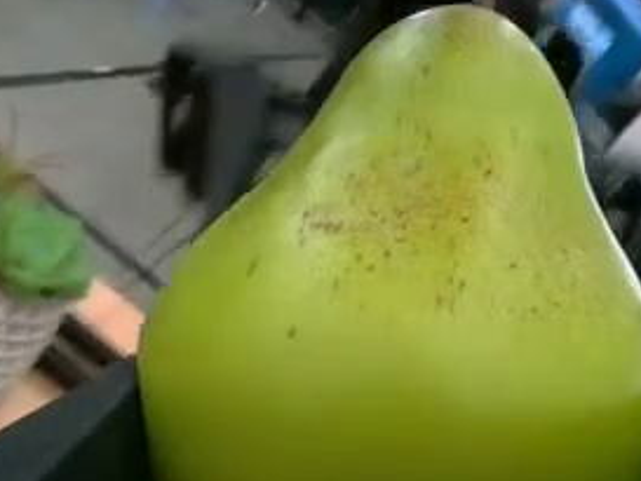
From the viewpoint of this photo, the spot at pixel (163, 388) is 0.091 m away.
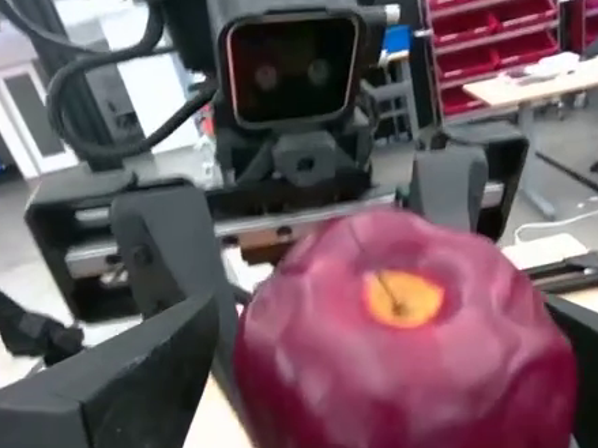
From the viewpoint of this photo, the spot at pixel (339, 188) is 0.170 m away.
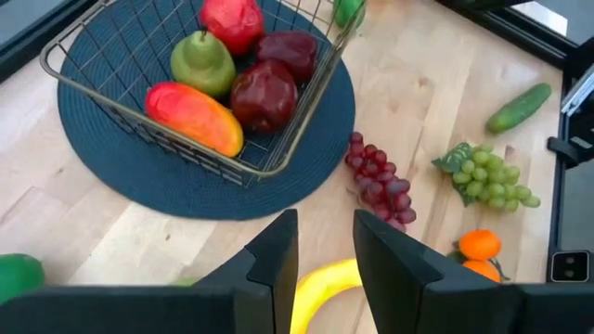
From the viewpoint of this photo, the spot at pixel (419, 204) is 0.406 m away.
